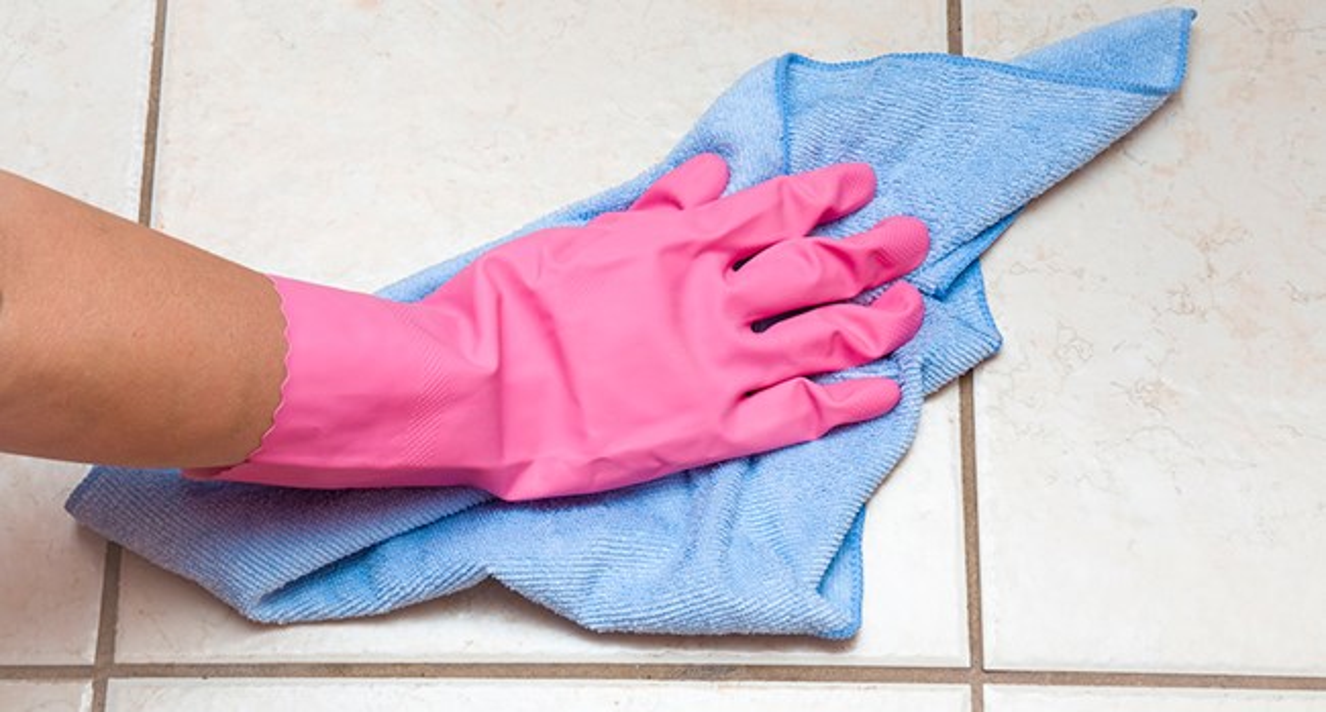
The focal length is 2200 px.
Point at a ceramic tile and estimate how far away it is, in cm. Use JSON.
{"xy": [539, 635], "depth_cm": 85.1}
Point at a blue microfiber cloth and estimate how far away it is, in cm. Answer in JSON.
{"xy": [721, 509], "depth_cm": 83.8}
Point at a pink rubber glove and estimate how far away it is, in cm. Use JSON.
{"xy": [602, 345], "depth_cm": 82.8}
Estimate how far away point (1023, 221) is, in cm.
87.5
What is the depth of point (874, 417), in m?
0.845
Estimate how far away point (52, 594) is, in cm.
86.5
